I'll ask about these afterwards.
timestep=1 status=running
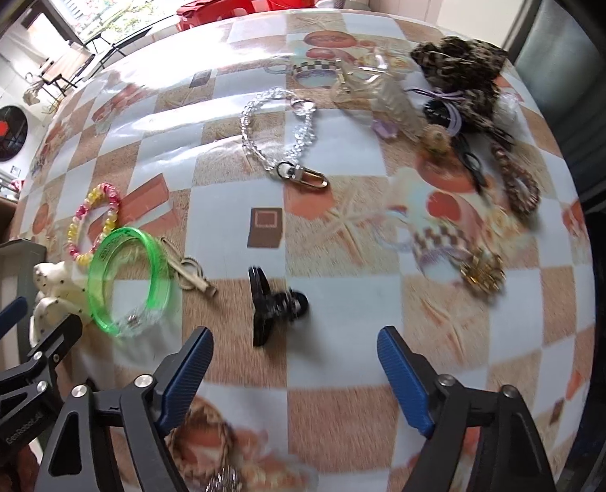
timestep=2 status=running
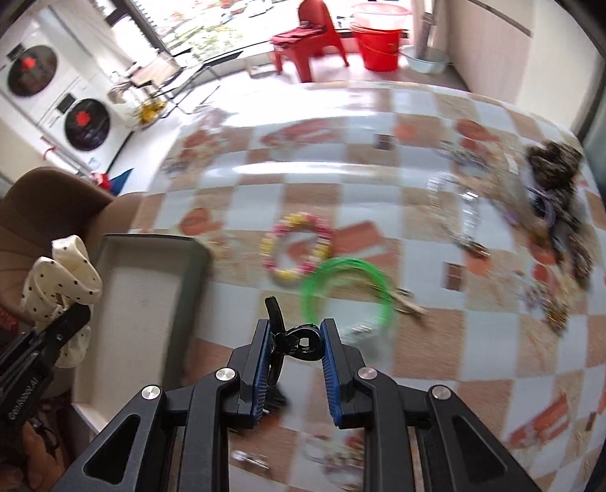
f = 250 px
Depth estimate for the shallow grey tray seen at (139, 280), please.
It's 283 mm away.

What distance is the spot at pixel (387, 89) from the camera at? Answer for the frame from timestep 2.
It's roughly 310 mm from the lens.

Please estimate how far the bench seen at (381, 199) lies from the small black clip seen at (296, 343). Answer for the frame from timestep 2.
Roughly 190 mm in a straight line.

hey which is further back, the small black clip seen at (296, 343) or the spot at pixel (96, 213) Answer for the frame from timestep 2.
The spot at pixel (96, 213), I'd say.

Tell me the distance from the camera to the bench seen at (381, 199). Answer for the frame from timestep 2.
Maybe 250 mm.

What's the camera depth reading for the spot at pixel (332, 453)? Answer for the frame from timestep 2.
Looks like 160 mm.

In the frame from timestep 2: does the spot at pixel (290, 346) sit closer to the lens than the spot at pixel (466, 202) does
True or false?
true

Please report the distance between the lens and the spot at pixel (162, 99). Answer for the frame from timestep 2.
It's about 1784 mm away.

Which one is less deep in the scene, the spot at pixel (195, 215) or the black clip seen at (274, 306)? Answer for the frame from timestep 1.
That would be the black clip seen at (274, 306).

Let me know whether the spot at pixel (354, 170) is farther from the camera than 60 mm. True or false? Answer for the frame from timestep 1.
true

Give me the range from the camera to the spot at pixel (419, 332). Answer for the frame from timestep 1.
Somewhere near 127 mm.

